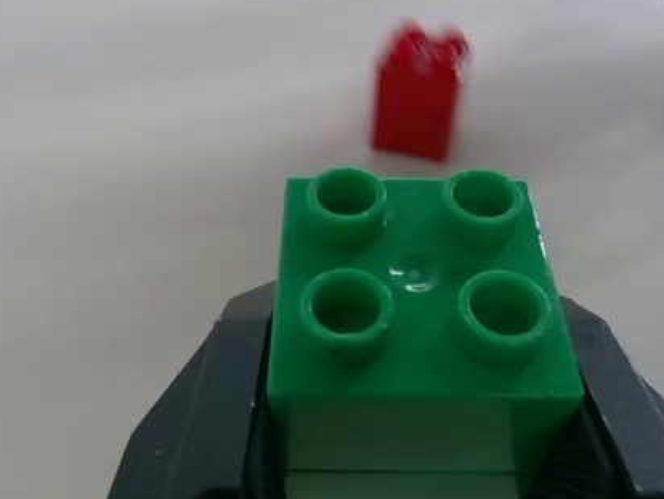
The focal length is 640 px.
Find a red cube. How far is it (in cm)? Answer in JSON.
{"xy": [421, 66], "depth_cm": 23.4}
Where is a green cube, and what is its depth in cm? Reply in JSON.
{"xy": [424, 360], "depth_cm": 6.8}
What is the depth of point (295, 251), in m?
0.078
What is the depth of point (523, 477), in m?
0.079
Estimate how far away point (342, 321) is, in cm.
7.3
